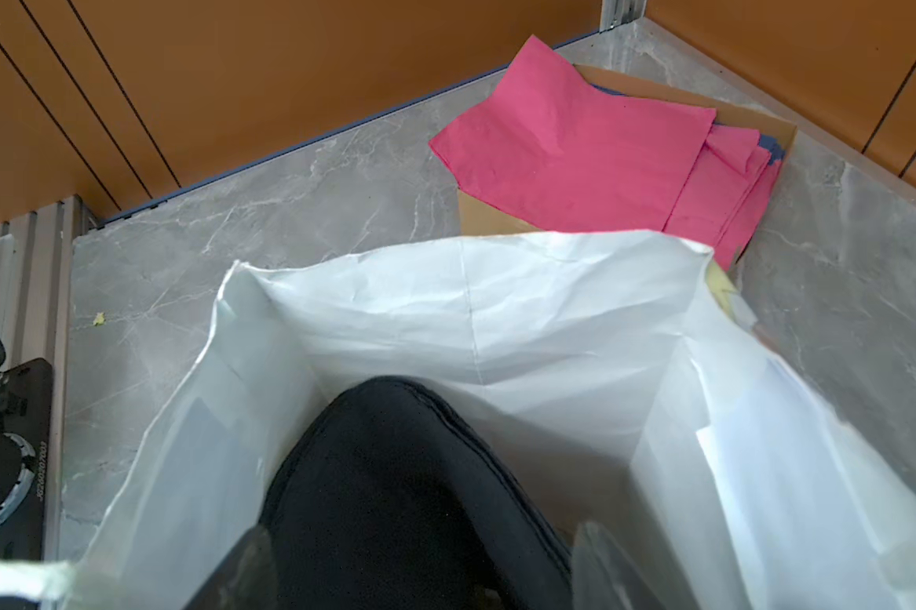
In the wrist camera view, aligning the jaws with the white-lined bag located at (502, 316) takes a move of 19mm right and 13mm up.
